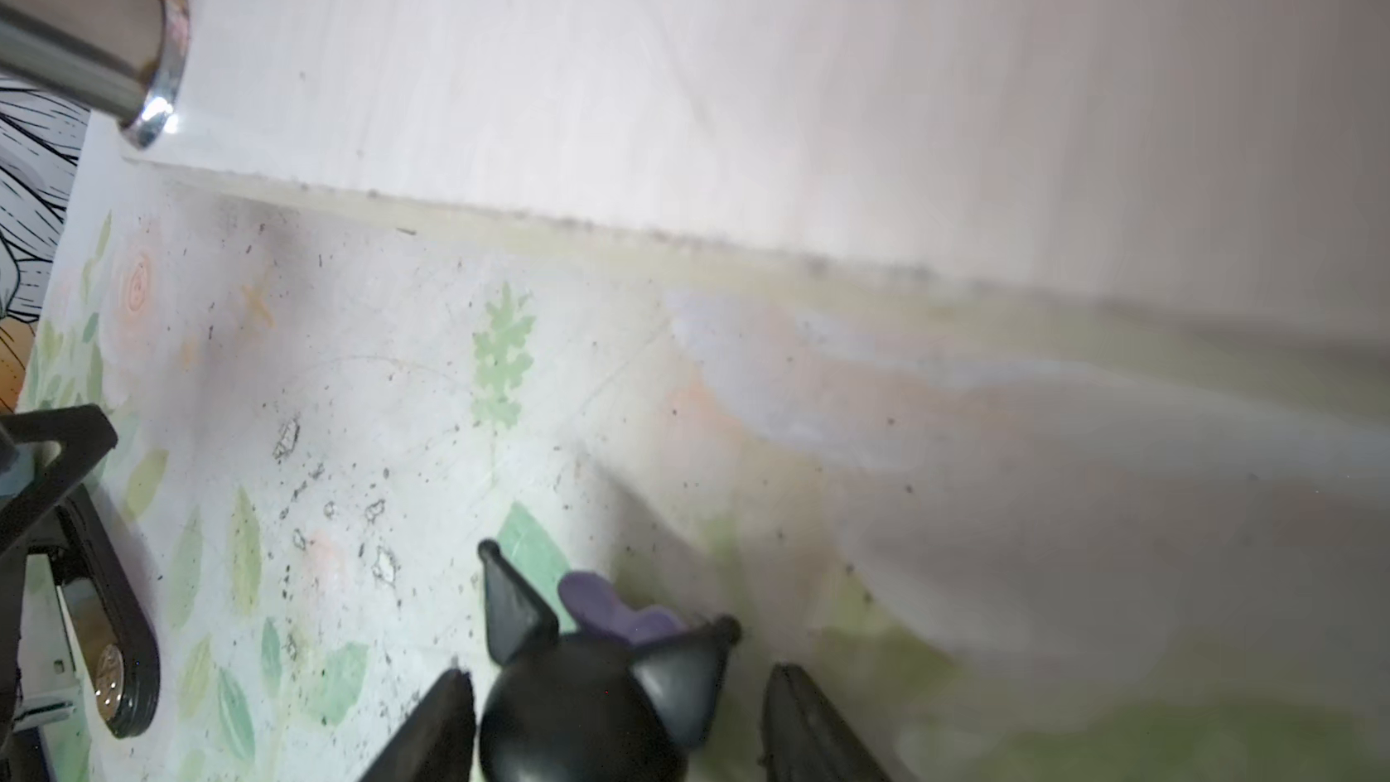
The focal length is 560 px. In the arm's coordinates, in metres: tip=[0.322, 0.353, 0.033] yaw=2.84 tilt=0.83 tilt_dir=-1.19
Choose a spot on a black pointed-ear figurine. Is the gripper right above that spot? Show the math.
Black pointed-ear figurine: at (581, 744)
Going straight down, the gripper lands at: (614, 701)
Gap right in the image ~ 0.000 m
Gap up in the image ~ -0.002 m
Image right, in the arm's axes = (cos(yaw), sin(yaw)) = (cos(2.84), sin(2.84)) = (-0.955, 0.297)
Image up, in the arm's axes = (-sin(yaw), cos(yaw)) = (-0.297, -0.955)
Move = gap right * image right + gap up * image up = 0.000 * (-0.955, 0.297) + (-0.002) * (-0.297, -0.955) = (0.001, 0.002) m
Target = tip + move = (0.322, 0.353) + (0.001, 0.002) = (0.323, 0.355) m
Length of the move = sqrt(0.001**2 + 0.002**2) = 0.002 m
Lined up (within 0.02 m)? 0.002 < 0.02, so yes
